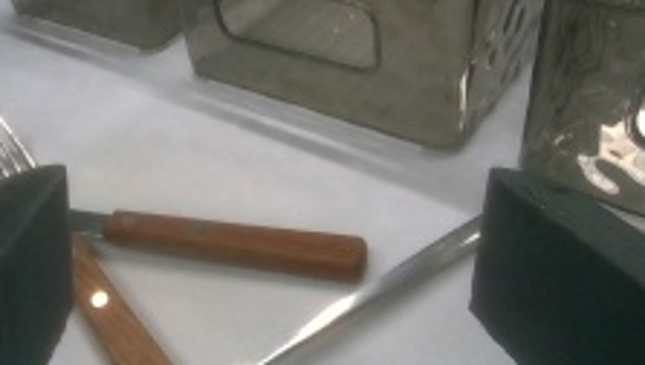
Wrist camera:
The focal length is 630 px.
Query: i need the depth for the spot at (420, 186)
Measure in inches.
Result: Estimated at 10.1in.
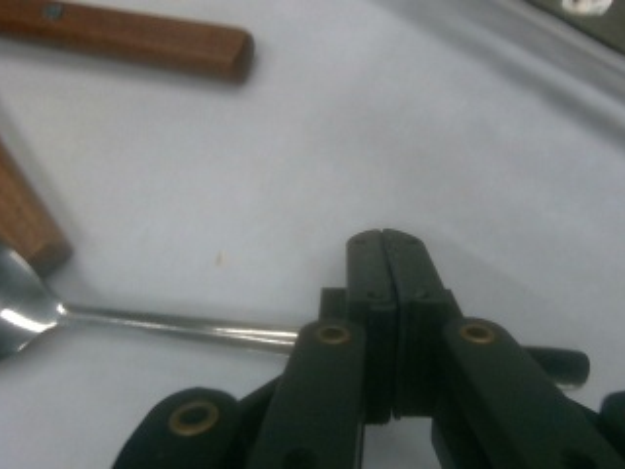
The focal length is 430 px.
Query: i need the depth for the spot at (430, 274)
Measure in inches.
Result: Estimated at 3.1in.
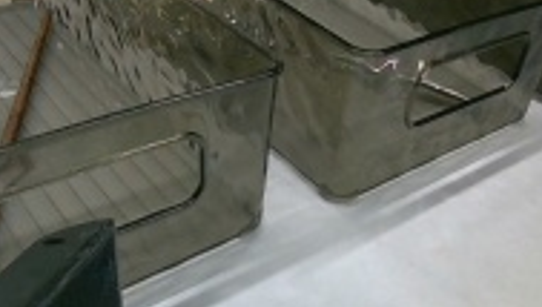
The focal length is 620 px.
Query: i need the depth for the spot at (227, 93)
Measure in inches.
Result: Estimated at 8.3in.
